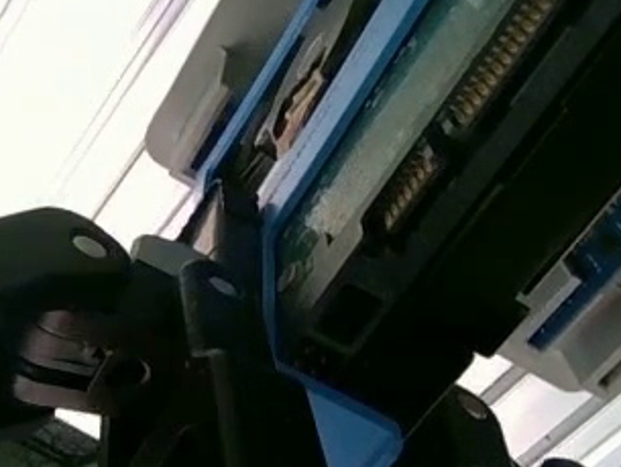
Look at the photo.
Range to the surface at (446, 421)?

12.1 centimeters

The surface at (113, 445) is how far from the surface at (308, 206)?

5.9 centimeters

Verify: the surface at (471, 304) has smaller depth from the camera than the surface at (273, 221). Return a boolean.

True

